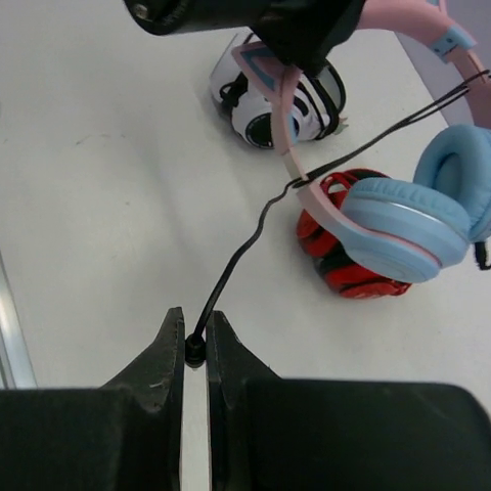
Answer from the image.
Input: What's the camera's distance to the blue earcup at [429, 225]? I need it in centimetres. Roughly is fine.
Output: 26 centimetres.
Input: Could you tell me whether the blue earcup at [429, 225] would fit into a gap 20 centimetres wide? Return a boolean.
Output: True
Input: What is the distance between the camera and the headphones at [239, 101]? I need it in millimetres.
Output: 480 millimetres.
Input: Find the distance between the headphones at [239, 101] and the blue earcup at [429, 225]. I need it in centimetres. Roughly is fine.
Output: 29 centimetres.
